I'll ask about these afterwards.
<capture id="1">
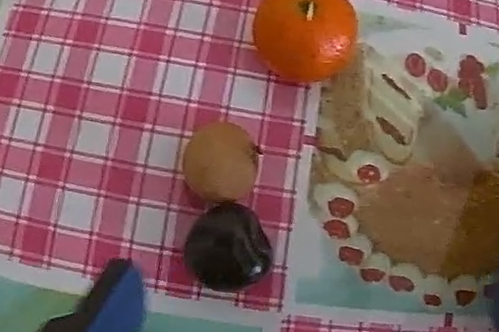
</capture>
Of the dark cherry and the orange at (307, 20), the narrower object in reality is the dark cherry.
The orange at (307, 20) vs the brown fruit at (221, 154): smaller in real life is the brown fruit.
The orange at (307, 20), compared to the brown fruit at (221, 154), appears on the right side in the image.
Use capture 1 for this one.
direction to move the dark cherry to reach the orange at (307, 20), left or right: right
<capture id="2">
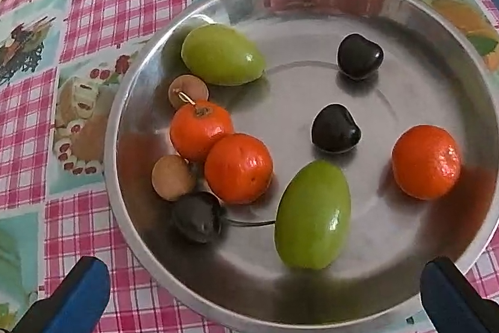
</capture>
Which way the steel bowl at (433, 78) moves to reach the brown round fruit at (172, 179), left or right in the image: left.
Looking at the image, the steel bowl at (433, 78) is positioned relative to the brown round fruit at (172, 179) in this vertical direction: up.
